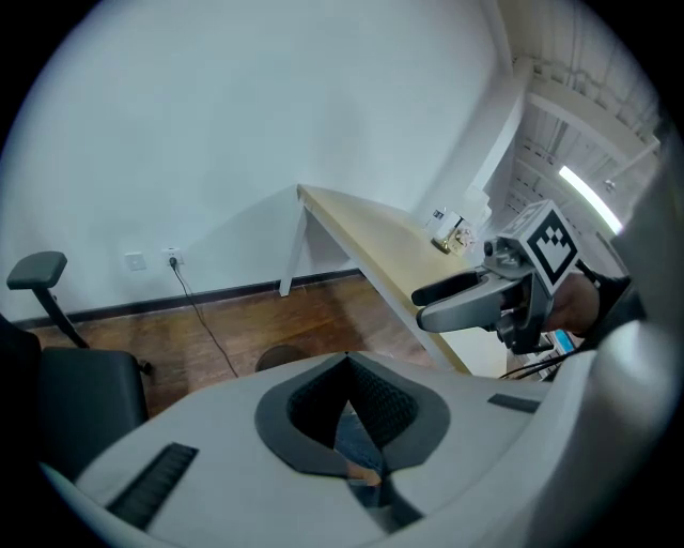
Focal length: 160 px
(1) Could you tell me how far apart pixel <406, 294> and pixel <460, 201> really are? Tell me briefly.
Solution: Measured point to point, pixel <406, 294> and pixel <460, 201> are 722 mm apart.
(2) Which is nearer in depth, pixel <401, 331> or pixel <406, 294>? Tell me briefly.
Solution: From the camera's viewpoint, the closer of pixel <401, 331> and pixel <406, 294> is pixel <406, 294>.
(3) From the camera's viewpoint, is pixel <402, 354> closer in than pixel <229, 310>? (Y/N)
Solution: N
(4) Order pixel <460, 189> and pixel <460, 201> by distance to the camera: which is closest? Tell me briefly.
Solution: In the depth comparison of pixel <460, 189> and pixel <460, 201>, the closer one is pixel <460, 201>.
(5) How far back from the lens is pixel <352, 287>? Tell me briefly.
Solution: The z-distance from the camera to pixel <352, 287> is 1453 mm.
